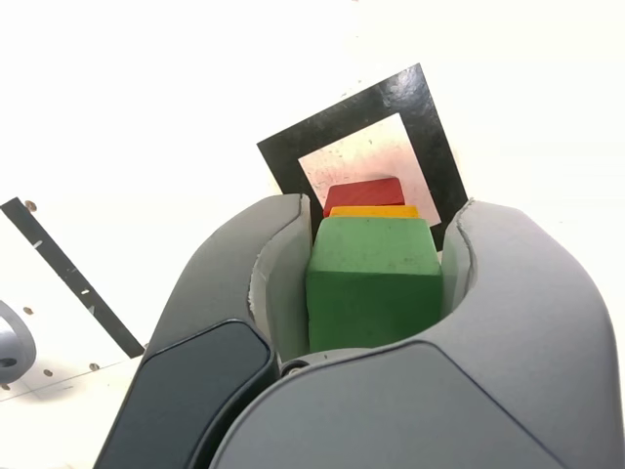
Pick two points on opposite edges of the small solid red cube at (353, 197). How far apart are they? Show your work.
True size ≈ 4.0 cm
Edge pixels: (326, 202), (400, 189)
Apparent size = √((400 − 326)² + (202 − 189)²) = 75 px
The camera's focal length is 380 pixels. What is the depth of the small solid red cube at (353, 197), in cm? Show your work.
Distance = focal length × true size / apparent size = 380 × 4.0 / 75 = 20.3 cm
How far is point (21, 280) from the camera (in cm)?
29.4
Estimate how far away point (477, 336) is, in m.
0.062
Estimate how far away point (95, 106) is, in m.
0.224
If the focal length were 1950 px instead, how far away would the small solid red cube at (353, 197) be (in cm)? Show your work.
Distance = focal length × true size / apparent size = 1950 × 4.0 / 75 = 104.0 cm
